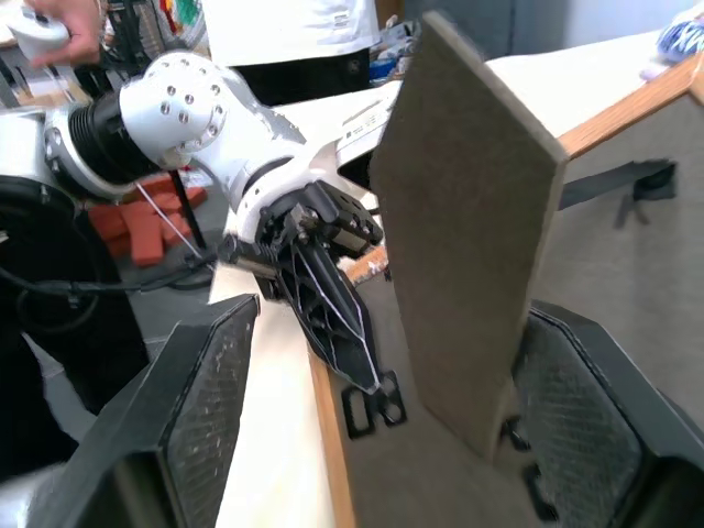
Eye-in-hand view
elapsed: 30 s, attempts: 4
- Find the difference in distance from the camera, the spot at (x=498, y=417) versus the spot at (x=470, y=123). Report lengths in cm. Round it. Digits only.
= 4
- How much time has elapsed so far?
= 30 seconds have elapsed.
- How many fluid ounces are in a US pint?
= There are 16 fluid ounces in a US pint.
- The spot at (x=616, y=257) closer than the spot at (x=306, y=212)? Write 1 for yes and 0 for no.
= 1
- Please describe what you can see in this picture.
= A white robot arm with a black gripper reaches over a wood-edged grey surface, next to a flat brownish-grey panel standing upright, with your own dark gripper jaws in the foreground.
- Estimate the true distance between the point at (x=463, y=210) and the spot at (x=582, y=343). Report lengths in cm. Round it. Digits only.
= 3
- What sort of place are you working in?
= A cluttered indoor workspace or lab.
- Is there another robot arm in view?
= Yes, a white and black robot arm is in view.
